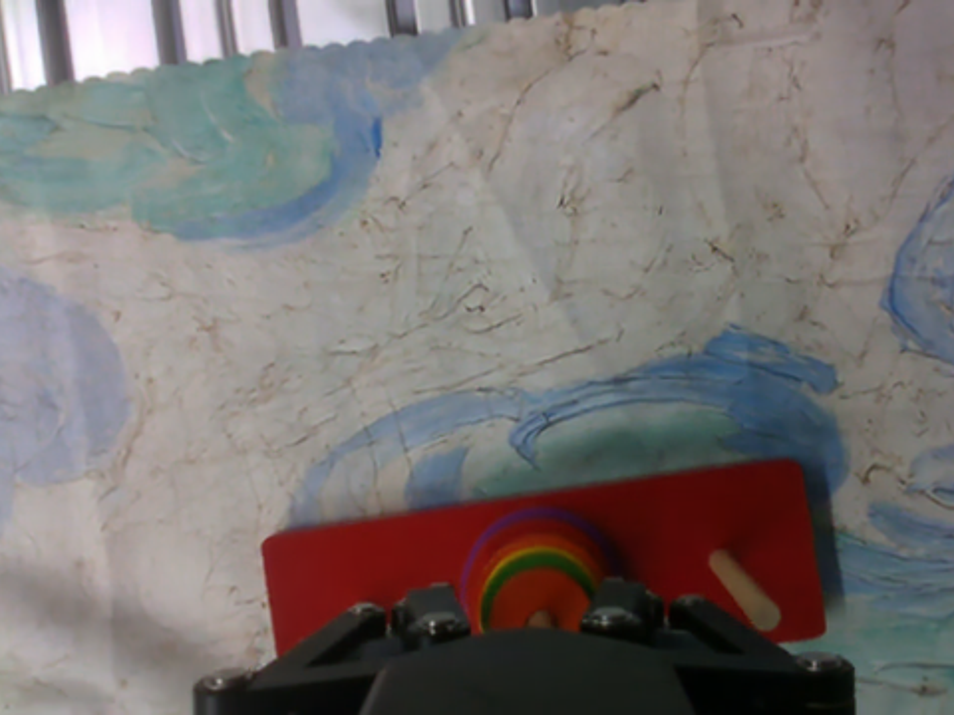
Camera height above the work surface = 30.2 centimetres
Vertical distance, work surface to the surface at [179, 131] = 0.0 centimetres
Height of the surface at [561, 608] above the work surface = 7.2 centimetres
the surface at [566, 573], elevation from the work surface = 7.0 centimetres
